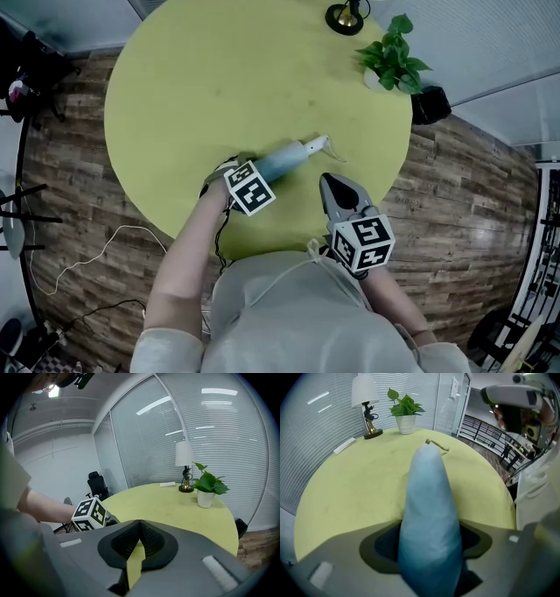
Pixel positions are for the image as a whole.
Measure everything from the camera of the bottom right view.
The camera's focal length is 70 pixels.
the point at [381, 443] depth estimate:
28.1 cm
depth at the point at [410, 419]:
27.8 cm
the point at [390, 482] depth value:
15.2 cm
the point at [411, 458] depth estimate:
20.6 cm
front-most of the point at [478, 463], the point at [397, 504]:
The point at [397, 504]
